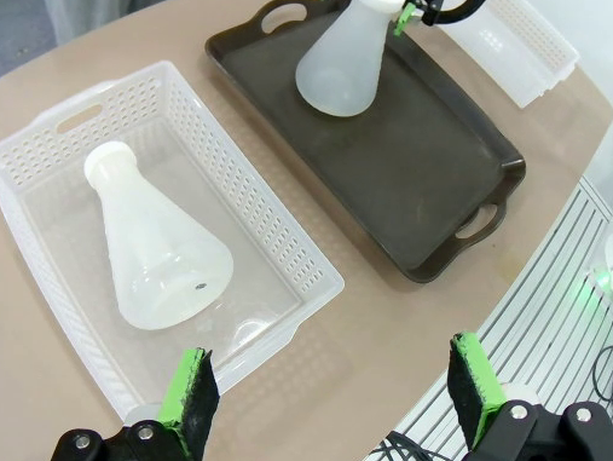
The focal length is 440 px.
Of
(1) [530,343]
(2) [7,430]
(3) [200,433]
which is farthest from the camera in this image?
(1) [530,343]

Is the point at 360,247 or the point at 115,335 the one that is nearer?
the point at 115,335

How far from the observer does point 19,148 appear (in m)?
0.343

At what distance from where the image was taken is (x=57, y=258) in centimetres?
37.7

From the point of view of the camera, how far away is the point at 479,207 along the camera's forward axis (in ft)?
1.768

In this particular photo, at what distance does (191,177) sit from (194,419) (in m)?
0.367

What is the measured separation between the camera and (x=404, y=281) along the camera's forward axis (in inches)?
18.62

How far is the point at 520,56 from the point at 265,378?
0.723m

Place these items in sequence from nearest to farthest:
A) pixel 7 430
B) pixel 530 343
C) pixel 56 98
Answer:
pixel 7 430 → pixel 56 98 → pixel 530 343

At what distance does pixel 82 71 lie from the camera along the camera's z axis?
0.461 meters

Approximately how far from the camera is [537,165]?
61.6cm

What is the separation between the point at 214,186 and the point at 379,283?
0.664 feet

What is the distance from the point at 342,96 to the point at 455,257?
0.743 ft

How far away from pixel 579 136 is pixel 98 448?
850 mm

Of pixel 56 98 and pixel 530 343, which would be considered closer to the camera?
pixel 56 98

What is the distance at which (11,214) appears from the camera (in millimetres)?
313

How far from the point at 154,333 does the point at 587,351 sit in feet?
2.434

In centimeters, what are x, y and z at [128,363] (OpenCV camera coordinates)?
(-16.2, 12.1, 36.4)

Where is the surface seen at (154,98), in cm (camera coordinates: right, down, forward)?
(-16.3, -14.0, 43.4)

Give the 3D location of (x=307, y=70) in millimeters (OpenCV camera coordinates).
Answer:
(1, -190, 500)

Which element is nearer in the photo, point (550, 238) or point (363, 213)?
point (363, 213)

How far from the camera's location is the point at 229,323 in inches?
15.96

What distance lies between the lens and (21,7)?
4.970ft
